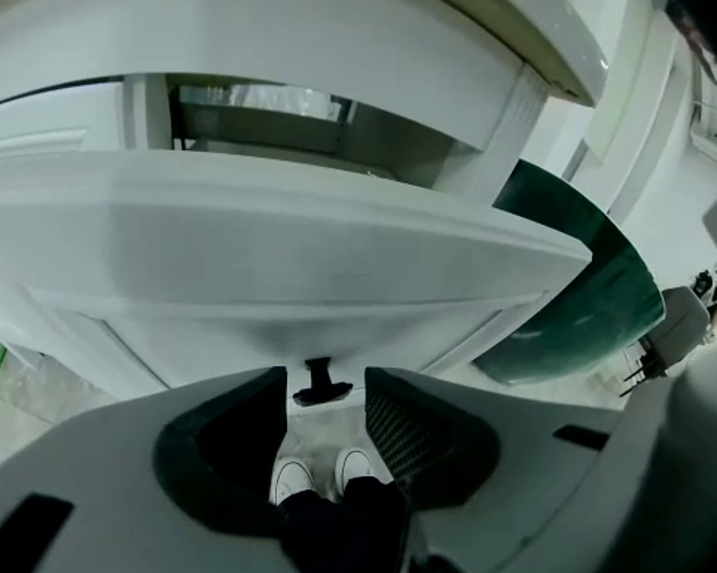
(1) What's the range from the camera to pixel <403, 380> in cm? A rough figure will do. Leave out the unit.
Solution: 8
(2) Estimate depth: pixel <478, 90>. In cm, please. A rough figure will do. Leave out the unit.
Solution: 12
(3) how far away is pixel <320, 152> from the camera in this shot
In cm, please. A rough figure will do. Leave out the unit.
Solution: 50
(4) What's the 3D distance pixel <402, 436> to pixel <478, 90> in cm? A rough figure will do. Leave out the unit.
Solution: 22
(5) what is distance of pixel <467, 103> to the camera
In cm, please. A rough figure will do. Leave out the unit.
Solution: 13
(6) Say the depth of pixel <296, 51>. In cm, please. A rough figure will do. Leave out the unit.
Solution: 9
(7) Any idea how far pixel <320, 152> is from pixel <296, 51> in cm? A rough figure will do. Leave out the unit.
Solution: 46
